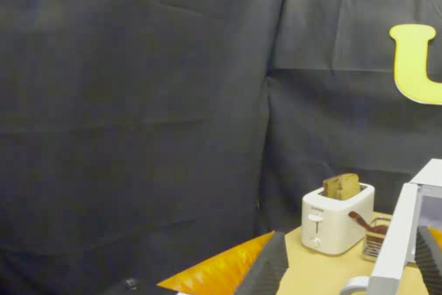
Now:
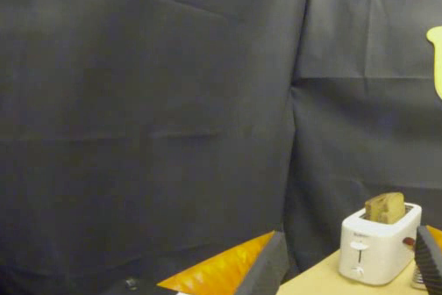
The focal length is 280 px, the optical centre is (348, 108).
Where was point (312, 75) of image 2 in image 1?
[286, 66]
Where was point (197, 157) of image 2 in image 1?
[183, 141]
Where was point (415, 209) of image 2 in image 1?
[368, 189]
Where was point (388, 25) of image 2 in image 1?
[355, 21]
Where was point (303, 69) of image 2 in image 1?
[278, 60]
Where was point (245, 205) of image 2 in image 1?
[225, 183]
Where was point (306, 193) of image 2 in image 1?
[279, 174]
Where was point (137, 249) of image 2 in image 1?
[132, 223]
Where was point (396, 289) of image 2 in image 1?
[349, 260]
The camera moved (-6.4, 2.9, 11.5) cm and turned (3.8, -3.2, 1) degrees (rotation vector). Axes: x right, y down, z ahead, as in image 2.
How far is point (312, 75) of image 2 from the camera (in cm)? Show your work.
Match in image 1: (286, 66)
Lens distortion: too large to triangulate
Estimated depth ≈ 107.7 cm
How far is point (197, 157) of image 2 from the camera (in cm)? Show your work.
Match in image 1: (183, 141)
Lens distortion: too large to triangulate
Estimated depth ≈ 69.4 cm
